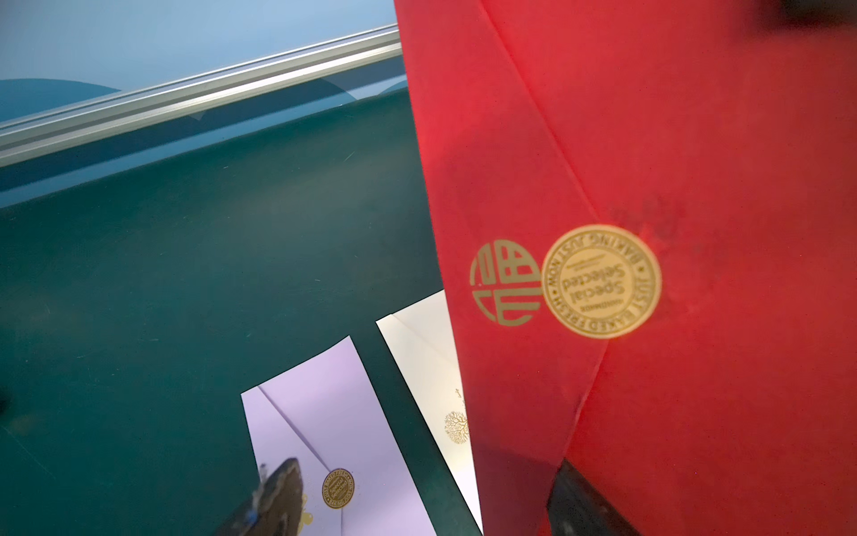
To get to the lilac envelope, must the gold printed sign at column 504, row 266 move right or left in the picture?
left
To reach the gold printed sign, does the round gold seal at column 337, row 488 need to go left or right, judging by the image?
right
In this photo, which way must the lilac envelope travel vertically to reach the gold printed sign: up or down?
up
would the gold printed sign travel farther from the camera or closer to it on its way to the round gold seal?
farther
